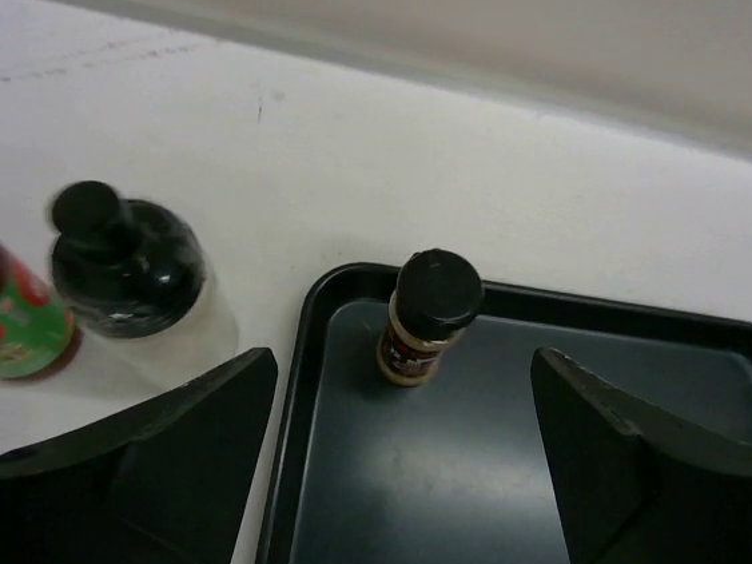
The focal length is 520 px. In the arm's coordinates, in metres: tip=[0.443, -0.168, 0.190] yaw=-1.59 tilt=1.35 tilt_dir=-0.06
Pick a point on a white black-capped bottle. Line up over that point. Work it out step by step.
White black-capped bottle: at (135, 275)
Going straight down, the gripper lands at: (346, 463)
Gap right in the image ≈ -0.097 m
Gap up in the image ≈ 0.049 m
Image right, in the arm's axes = (cos(yaw), sin(yaw)) = (cos(-1.59), sin(-1.59)) = (-0.019, -1.000)
Image up, in the arm's axes = (-sin(yaw), cos(yaw)) = (1.000, -0.019)
Move = gap right × image right + gap up × image up = -0.097 × (-0.019, -1.000) + 0.049 × (1.000, -0.019) = (0.051, 0.096) m
Goal = tip + move = (0.443, -0.168) + (0.051, 0.096) = (0.494, -0.072) m
Length of the move = √(0.051² + 0.096²) = 0.109 m
Lined up to begin with (within 0.02 m)? 0.109 ≥ 0.02, so no
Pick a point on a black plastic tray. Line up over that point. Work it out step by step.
Black plastic tray: at (410, 501)
Going straight down, the gripper lands at: (346, 463)
Gap right in the image ≈ 0.038 m
Gap up in the image ≈ -0.020 m
Image right, in the arm's axes = (cos(yaw), sin(yaw)) = (cos(-1.59), sin(-1.59)) = (-0.019, -1.000)
Image up, in the arm's axes = (-sin(yaw), cos(yaw)) = (1.000, -0.019)
Move = gap right × image right + gap up × image up = 0.038 × (-0.019, -1.000) + (-0.020) × (1.000, -0.019) = (-0.021, -0.038) m
Goal = tip + move = (0.443, -0.168) + (-0.021, -0.038) = (0.422, -0.206) m
Length of the move = √((-0.021)² + (-0.038)²) = 0.043 m
Lined up to begin with (within 0.02 m)? 0.043 ≥ 0.02, so no
